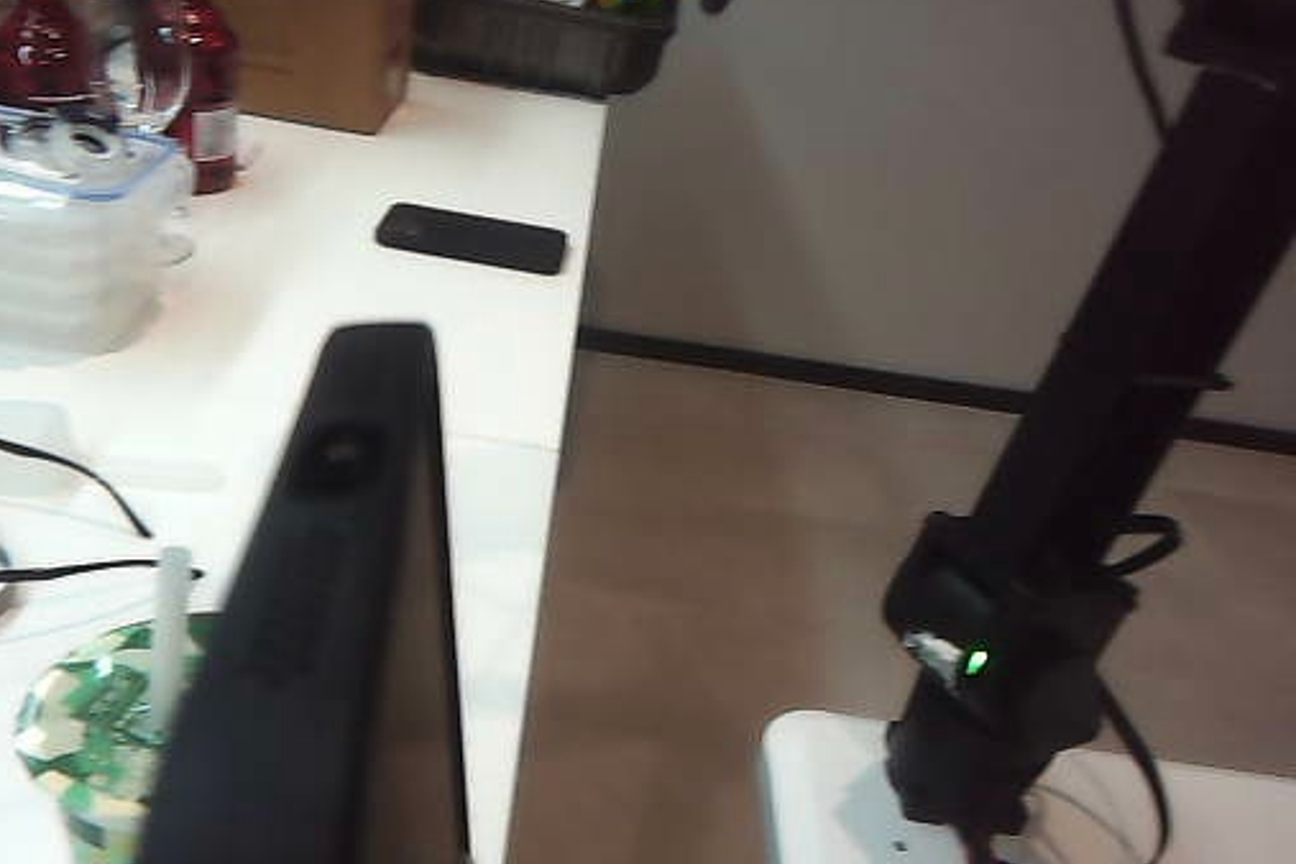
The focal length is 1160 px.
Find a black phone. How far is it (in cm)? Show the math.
Position in the image: (430, 231)
Endpoints: (380, 223), (564, 254)
Size in pixels = sqrt((564 - 380)^2 + (254 - 223)^2) = 187 px
Physical size ≈ 16.4 cm
Depth = focal length * physical size / size in pixels = 1160 * 16.4 / 187 = 101.7 cm
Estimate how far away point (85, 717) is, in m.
0.397
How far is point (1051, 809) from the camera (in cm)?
56.6
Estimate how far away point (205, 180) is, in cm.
104.2
